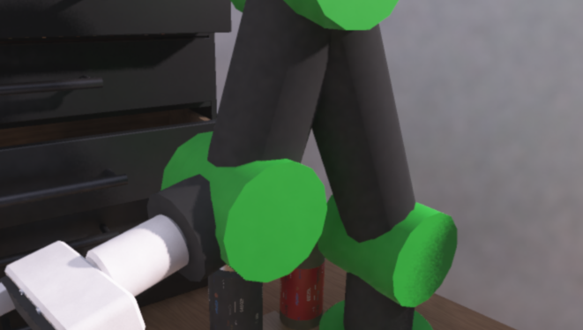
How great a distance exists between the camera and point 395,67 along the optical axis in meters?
0.79

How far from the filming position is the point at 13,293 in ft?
1.10

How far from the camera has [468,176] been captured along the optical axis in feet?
2.43

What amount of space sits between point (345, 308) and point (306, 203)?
210 millimetres

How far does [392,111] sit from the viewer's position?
42.4 centimetres

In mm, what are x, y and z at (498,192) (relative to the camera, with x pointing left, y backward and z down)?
(-302, -715, 41)

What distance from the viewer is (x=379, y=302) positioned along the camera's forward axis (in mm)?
514

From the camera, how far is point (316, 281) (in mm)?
599

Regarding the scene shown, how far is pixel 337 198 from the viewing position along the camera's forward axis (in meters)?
0.48

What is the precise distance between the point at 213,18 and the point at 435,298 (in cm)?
47.5

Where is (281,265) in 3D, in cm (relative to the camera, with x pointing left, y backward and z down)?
(0.8, -40.6, 8.3)

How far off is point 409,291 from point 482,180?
31.0 cm

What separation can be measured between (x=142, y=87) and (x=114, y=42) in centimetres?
5.7

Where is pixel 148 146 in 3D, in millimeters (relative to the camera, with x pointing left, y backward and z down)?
(152, -524, -19)

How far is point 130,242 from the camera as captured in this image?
35.4cm

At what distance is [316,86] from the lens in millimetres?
379
